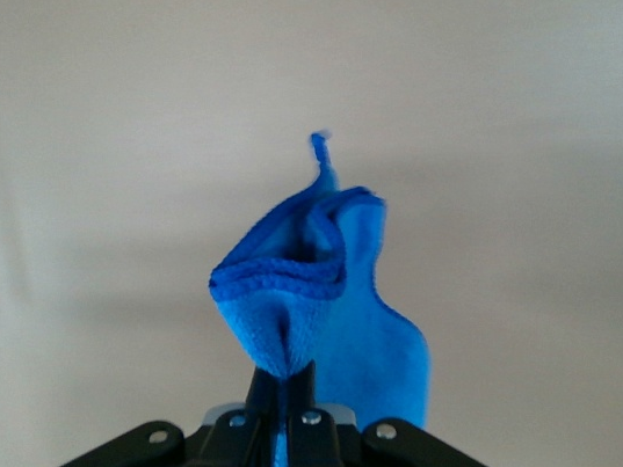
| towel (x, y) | <312, 287> |
